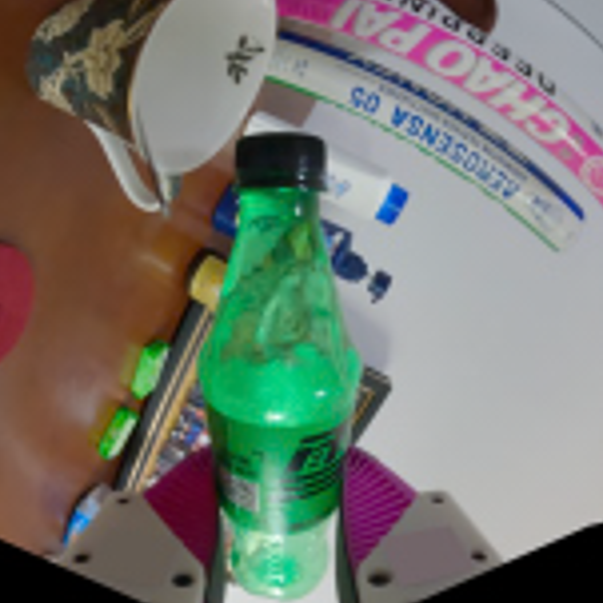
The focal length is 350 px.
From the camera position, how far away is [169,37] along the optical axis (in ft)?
0.410

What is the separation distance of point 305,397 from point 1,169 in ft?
0.589

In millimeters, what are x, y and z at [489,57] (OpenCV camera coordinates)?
(156, -198, 196)

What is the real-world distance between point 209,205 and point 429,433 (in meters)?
0.565

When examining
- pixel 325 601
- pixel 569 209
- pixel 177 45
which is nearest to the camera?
pixel 177 45

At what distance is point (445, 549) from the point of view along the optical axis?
7.0 centimetres

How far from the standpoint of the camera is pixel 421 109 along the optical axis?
29.0cm

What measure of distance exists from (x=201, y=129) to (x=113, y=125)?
0.054 m

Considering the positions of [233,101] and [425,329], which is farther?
[425,329]

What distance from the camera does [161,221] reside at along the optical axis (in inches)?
12.66

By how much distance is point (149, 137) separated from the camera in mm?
130

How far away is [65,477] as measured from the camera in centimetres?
34.0

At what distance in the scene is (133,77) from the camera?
0.255 ft

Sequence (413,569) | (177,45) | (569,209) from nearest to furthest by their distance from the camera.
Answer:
(413,569)
(177,45)
(569,209)

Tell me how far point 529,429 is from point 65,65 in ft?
2.844

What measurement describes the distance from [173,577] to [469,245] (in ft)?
2.118

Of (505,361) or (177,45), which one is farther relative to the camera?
(505,361)

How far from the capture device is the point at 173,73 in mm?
138

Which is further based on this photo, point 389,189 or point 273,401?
point 389,189

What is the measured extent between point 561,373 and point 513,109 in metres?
0.615

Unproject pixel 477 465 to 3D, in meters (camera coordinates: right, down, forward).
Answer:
(0.384, 0.346, 0.620)

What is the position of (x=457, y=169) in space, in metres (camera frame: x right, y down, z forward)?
(0.163, -0.136, 0.318)

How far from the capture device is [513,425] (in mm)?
606
